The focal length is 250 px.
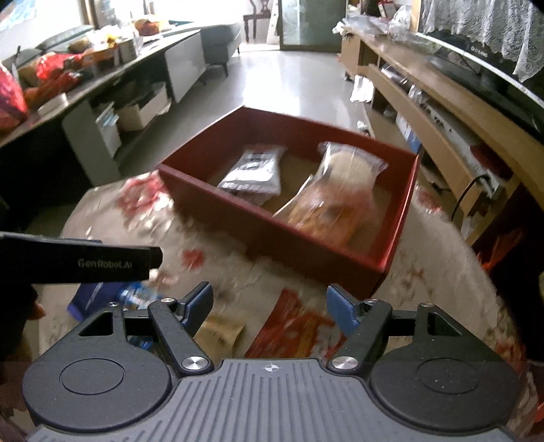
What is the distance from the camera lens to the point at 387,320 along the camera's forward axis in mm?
79

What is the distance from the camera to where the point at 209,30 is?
1.17 m

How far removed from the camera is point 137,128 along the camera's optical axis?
76.5cm

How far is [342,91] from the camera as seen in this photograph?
1.25 meters

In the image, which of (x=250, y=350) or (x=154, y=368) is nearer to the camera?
(x=154, y=368)

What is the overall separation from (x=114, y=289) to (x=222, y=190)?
0.17 metres

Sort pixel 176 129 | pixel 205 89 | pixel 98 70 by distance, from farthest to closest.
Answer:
1. pixel 205 89
2. pixel 176 129
3. pixel 98 70

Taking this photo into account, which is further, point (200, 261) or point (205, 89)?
point (205, 89)

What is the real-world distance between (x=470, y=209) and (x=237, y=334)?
358 millimetres

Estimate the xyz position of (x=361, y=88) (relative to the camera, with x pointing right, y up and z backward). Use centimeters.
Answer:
(36.6, 56.8, -87.0)

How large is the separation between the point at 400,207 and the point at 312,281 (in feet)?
0.43

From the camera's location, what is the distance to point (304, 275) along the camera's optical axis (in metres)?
0.25

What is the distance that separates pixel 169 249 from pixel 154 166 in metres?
0.67

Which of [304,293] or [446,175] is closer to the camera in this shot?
[304,293]

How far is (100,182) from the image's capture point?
1.760ft

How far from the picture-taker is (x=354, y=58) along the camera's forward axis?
1.02m

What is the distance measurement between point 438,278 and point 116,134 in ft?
2.94

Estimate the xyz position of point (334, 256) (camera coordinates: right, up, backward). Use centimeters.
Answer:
(5.0, -2.2, -19.8)

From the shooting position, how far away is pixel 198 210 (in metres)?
0.29

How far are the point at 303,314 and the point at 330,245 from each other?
0.06 m

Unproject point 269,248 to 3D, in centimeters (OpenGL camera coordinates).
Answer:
(-0.1, -1.9, -25.1)

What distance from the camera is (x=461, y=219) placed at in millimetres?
441

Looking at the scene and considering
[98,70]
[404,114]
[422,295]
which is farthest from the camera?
[98,70]
